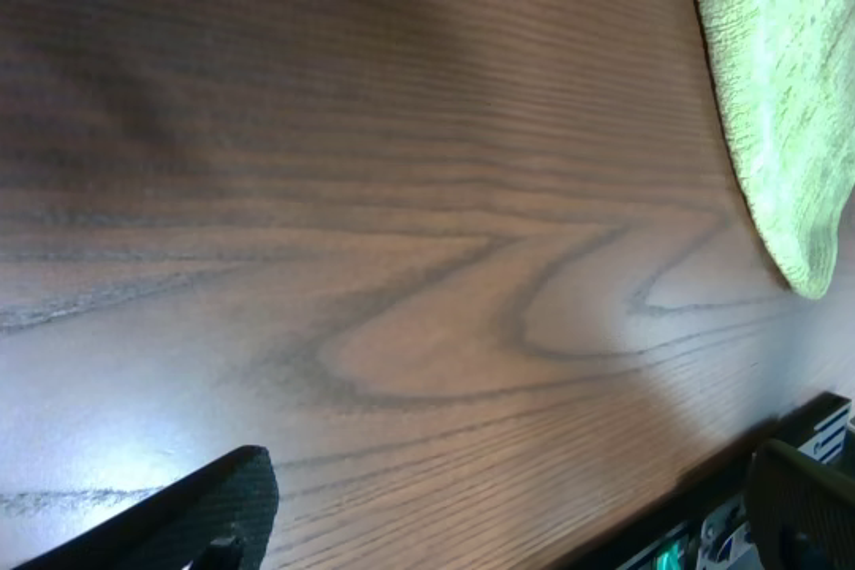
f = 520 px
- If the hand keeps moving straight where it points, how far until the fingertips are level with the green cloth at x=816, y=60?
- 0.34 m more.
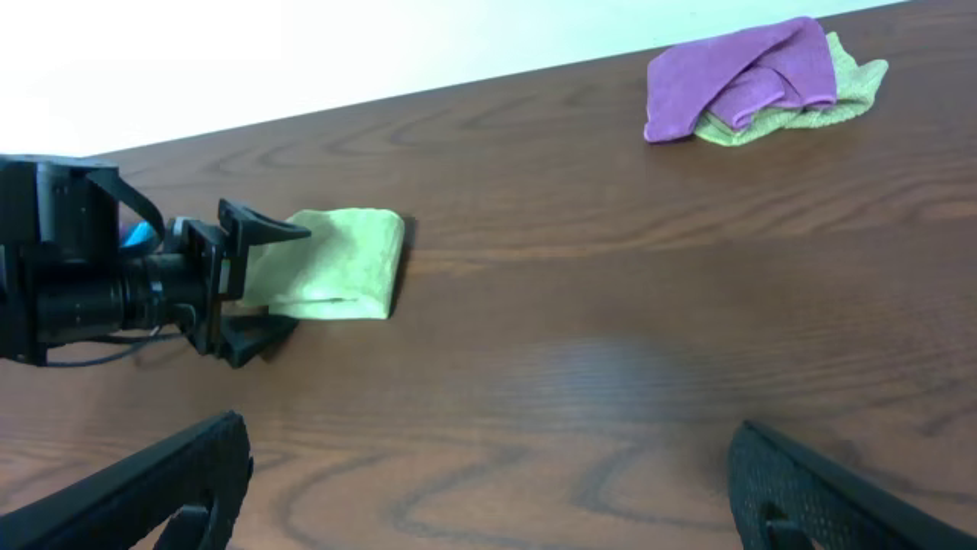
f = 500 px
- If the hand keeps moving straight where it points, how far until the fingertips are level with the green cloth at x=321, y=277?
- 0.35 m more.
